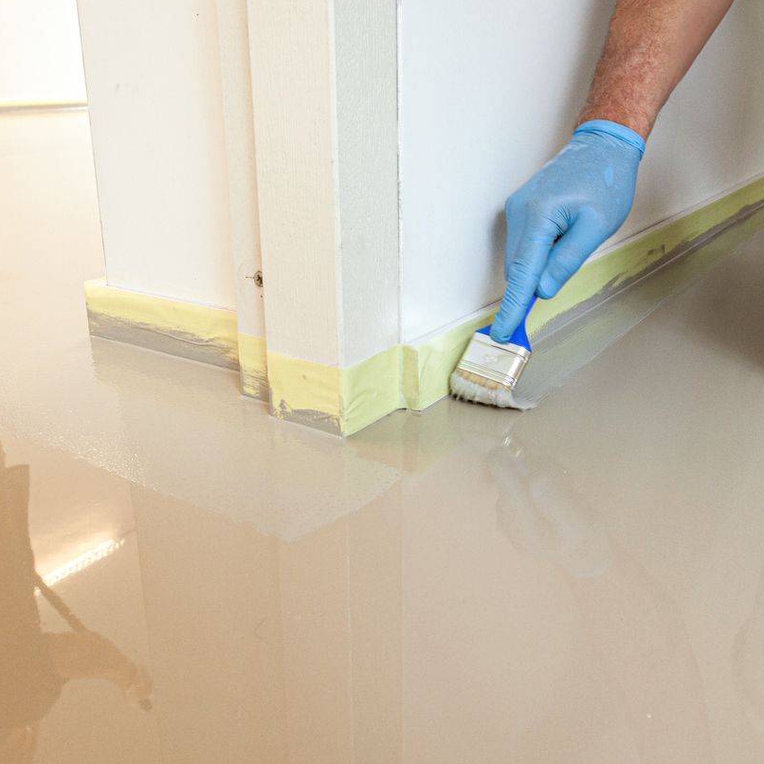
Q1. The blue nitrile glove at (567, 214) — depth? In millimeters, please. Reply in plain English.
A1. 864 mm, roughly.

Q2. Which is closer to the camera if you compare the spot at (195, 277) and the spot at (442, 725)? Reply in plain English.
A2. Closer: the spot at (442, 725)

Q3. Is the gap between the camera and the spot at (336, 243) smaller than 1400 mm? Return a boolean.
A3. True

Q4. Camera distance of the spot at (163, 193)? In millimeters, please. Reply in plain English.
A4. I'd say 900 mm.

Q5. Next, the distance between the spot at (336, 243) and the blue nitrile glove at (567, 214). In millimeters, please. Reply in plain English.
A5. Somewhere around 212 mm.

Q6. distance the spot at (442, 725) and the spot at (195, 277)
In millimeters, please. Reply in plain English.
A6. Approximately 492 mm.

